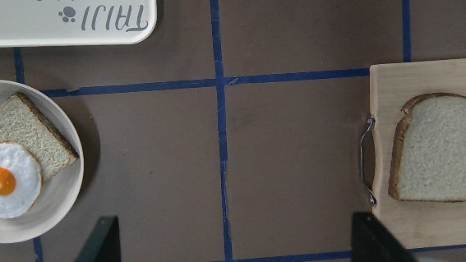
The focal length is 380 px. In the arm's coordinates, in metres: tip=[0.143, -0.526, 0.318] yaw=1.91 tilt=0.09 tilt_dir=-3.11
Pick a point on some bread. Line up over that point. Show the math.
Bread: pixel (428, 158)
Going straight down, the gripper lands at: (208, 124)
Gap right in the picture ≈ 0.266 m
Gap up in the picture ≈ -0.045 m
Picture right, in the arm's axes = (cos(yaw), sin(yaw)) = (cos(1.91), sin(1.91)) = (-0.333, 0.943)
Picture up, in the arm's axes = (-sin(yaw), cos(yaw)) = (-0.943, -0.333)
Move = gap right * picture right + gap up * picture up = 0.266 * (-0.333, 0.943) + (-0.045) * (-0.943, -0.333) = (-0.046, 0.266) m
Goal = tip + move = (0.143, -0.526) + (-0.046, 0.266) = (0.097, -0.260) m
Length of the move = sqrt((-0.046)^2 + 0.266^2) = 0.270 m
Lined up to begin with (within 0.02 m)? 0.270 >= 0.02, so no
